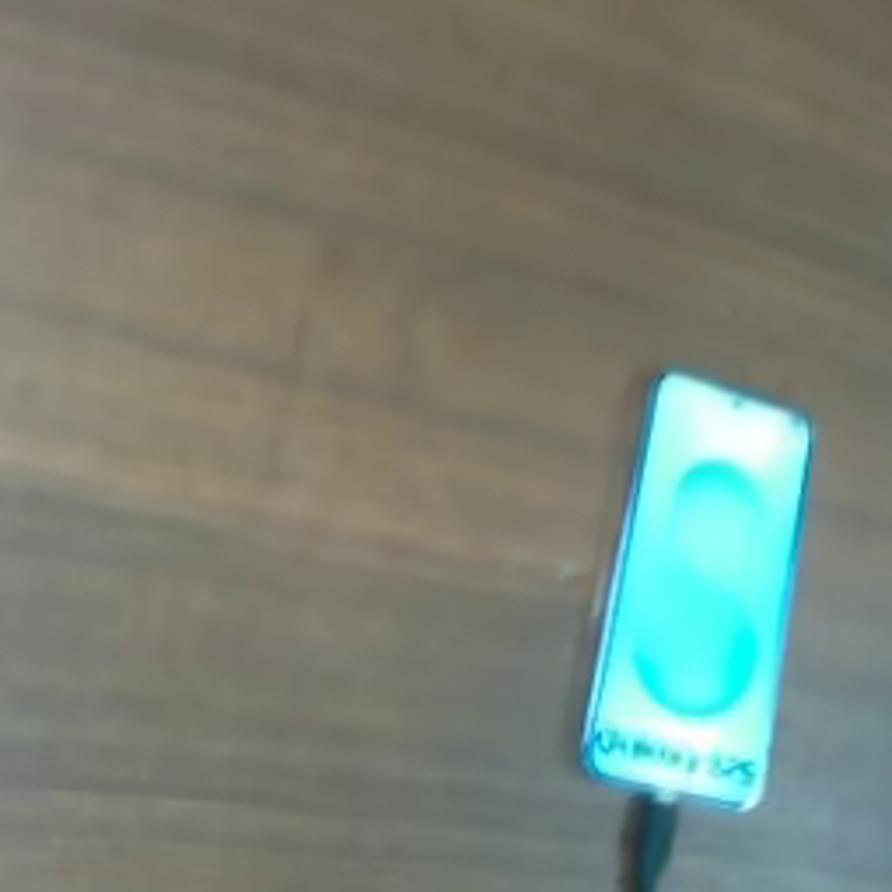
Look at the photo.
**Question:** What length does the slim blue-screened smartphone near (x=680, y=729) have?
**Answer:** About 14.5 cm.

